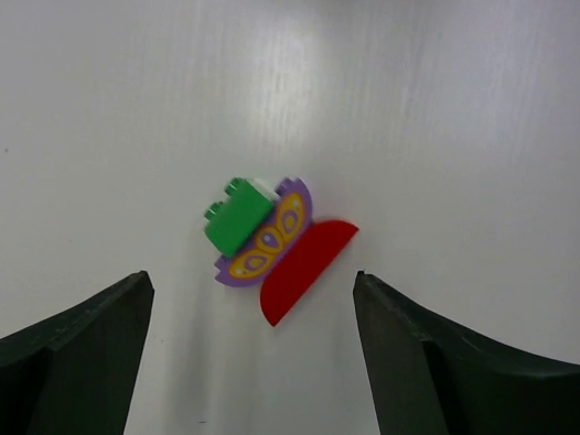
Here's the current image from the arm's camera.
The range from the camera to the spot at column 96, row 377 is 101 mm.
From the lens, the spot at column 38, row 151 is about 234 mm away.
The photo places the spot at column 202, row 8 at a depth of 227 mm.
